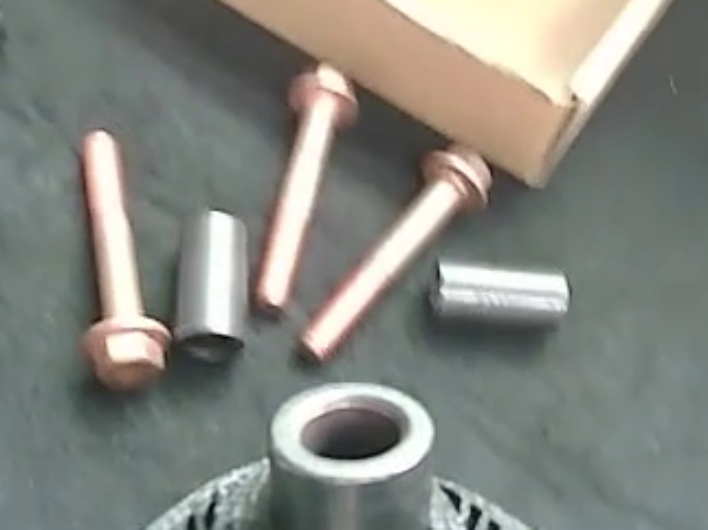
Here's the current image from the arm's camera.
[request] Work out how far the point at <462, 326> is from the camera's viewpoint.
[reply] Close to 286 millimetres.
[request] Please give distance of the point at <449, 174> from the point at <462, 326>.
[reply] I get 46 millimetres.
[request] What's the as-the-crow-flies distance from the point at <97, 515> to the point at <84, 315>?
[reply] I'd say 58 millimetres.
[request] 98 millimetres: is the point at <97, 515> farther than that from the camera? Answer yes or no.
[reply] Yes
